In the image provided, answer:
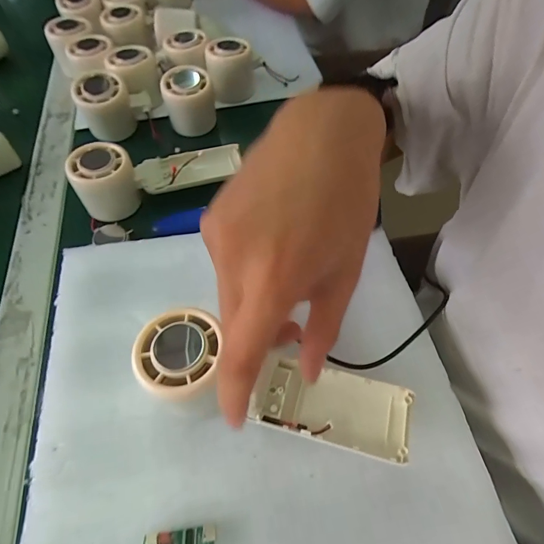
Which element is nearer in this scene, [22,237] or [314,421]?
[314,421]

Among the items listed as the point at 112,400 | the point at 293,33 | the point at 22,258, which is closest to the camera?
the point at 112,400

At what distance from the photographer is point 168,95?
39.3 centimetres

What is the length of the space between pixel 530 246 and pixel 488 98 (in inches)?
3.92

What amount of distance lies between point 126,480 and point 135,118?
1.265 feet

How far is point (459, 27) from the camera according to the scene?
230 mm

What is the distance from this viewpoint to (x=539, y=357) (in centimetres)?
20.1

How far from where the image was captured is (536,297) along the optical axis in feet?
0.649

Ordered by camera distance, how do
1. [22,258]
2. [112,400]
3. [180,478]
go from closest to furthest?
[180,478]
[112,400]
[22,258]

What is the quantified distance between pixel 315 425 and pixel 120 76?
412 mm

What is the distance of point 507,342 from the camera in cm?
22.4

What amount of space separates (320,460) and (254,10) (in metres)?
0.754

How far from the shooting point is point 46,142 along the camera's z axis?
0.423m

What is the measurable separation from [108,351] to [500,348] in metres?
0.266

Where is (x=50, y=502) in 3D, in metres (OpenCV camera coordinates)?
(-0.130, 0.136, 0.215)

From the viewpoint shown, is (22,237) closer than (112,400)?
No

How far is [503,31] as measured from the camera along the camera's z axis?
204mm

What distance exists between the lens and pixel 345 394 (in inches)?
8.85

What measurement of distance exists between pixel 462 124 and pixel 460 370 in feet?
0.592

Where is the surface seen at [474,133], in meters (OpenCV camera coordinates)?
(0.138, -0.094, 0.247)

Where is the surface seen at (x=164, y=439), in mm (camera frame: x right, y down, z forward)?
(-68, 107, 232)

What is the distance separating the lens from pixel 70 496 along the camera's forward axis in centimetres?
21.6
